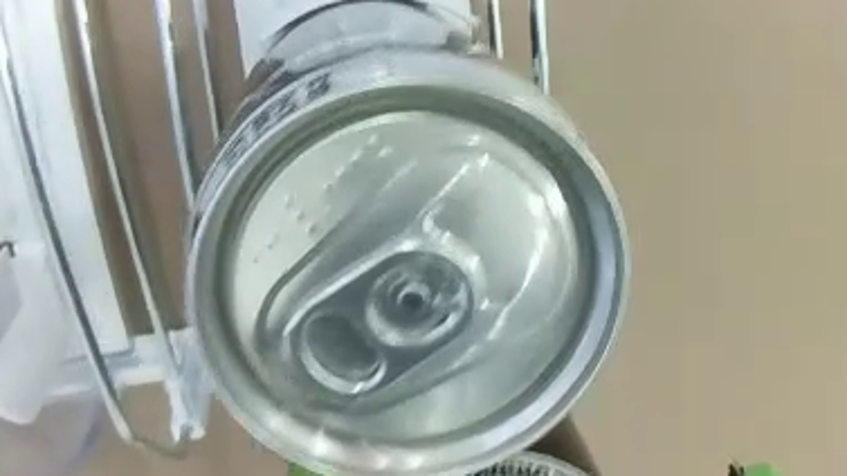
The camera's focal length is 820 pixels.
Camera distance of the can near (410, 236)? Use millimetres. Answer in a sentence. Measured from the camera, the can near (410, 236) is 97 millimetres away.
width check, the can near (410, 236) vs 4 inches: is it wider No
